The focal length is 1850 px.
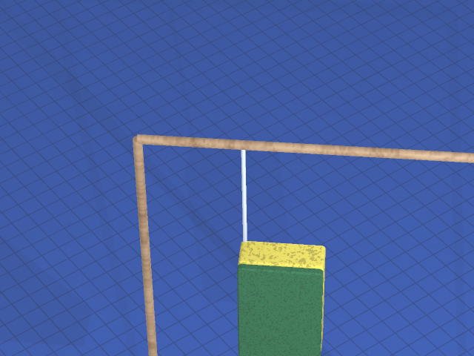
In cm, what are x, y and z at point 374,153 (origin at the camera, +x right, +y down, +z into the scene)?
(8.9, -1.6, 120.0)

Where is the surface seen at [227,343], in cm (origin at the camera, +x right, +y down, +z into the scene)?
(-0.8, 14.0, 156.8)

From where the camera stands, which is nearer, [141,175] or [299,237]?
[141,175]

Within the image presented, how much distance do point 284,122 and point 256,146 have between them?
1.878 ft

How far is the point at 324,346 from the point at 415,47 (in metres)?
0.415

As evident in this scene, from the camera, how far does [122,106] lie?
179.9 centimetres

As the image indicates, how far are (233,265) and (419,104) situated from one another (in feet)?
0.920

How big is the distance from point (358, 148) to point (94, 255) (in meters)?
0.501

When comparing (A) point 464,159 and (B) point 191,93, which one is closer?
(A) point 464,159

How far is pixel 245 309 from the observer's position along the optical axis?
1276mm

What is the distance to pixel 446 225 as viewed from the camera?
1669 millimetres

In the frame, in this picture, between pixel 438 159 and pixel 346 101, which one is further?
pixel 346 101

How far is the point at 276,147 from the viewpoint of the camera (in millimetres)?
1205

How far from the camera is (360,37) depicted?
1.872 m

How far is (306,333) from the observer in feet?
4.220

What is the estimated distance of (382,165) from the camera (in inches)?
68.11

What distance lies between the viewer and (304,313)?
1.273 metres
